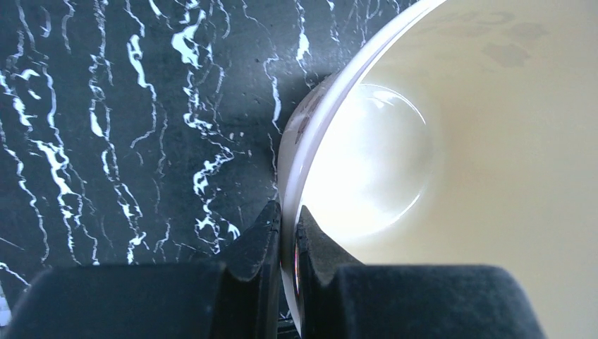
Q1. Which is closer: pixel 541,265, pixel 55,22?
A1. Of pixel 55,22 and pixel 541,265, the one nearer the lens is pixel 541,265.

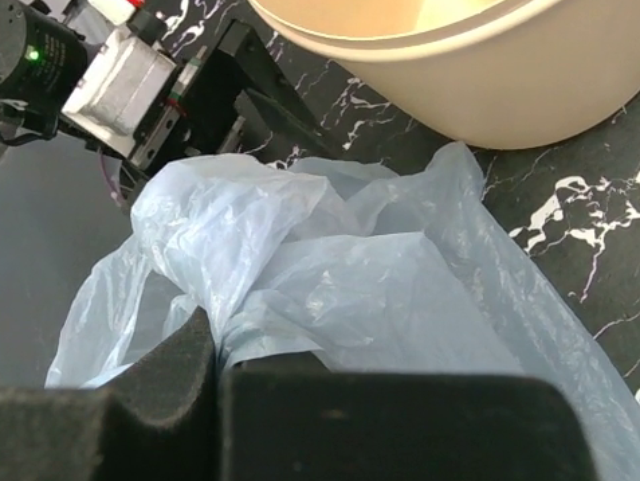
Q2. Which is closer: pixel 281,345, pixel 611,200?
A2. Of pixel 611,200 and pixel 281,345, the one nearer the lens is pixel 281,345.

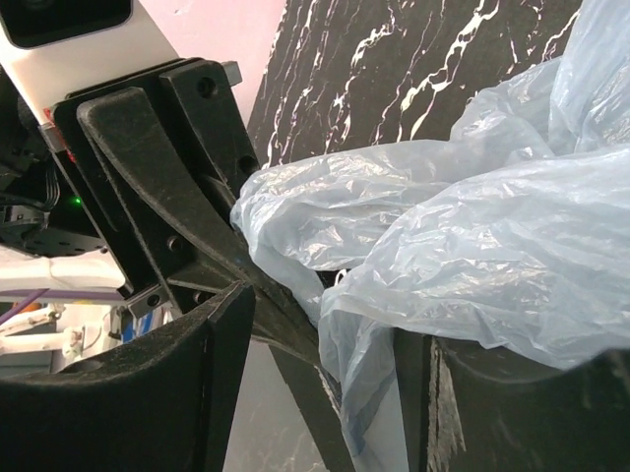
Q3. Which is closer: pixel 88,90, pixel 95,234?
A3. Of pixel 95,234 and pixel 88,90, the one nearer the lens is pixel 88,90.

